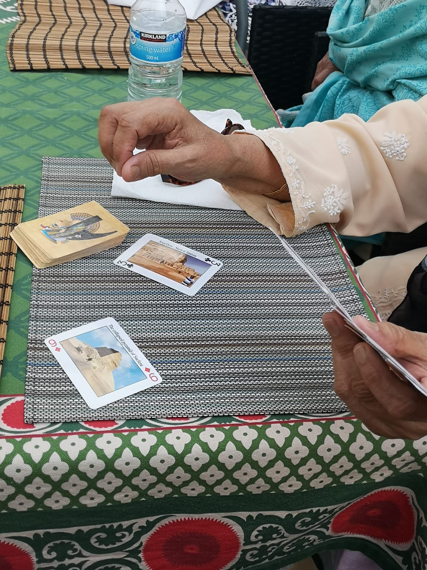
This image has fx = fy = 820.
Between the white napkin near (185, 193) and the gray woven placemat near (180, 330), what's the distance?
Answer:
8.3 inches
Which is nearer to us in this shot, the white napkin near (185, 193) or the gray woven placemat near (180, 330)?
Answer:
the gray woven placemat
